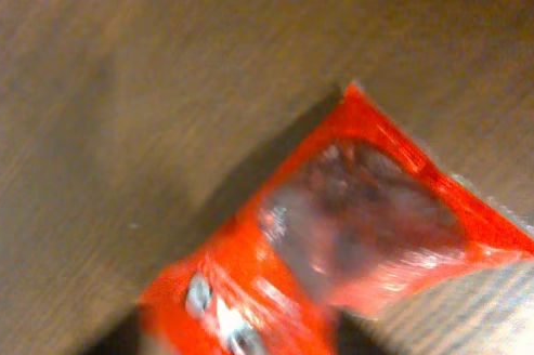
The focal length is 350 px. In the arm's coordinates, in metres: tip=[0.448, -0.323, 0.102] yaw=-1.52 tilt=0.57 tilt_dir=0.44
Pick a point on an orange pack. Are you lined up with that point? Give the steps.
Orange pack: pixel (361, 227)
Spot straight below the gripper: (278, 275)
Gap right in the picture ≈ 0.041 m
Gap up in the picture ≈ 0.026 m
Picture right, in the arm's axes = (cos(yaw), sin(yaw)) = (cos(-1.52), sin(-1.52)) = (0.051, -0.999)
Picture up, in the arm's axes = (-sin(yaw), cos(yaw)) = (0.999, 0.051)
Move = gap right × picture right + gap up × picture up = 0.041 × (0.051, -0.999) + 0.026 × (0.999, 0.051) = (0.028, -0.040) m
Target = tip + move = (0.448, -0.323) + (0.028, -0.040) = (0.476, -0.363) m
Length of the move = √(0.028² + (-0.040)²) = 0.049 m
Lined up (within 0.02 m)? 0.049 ≥ 0.02, so no
